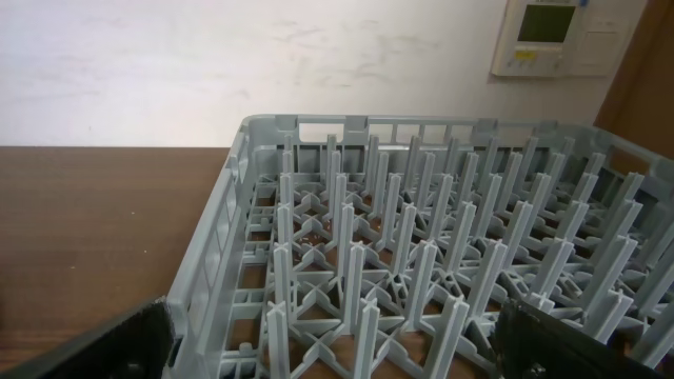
How far to the side of the end effector does the grey rack at [422, 262] lie?
A) left by 2.6 in B) right by 2.6 in
B
Tell me how far into the scene the grey rack at [422, 262] sits, measured from the camera.
A) 1.2 in B) 4.9 in C) 2.4 in D) 10.2 in
D
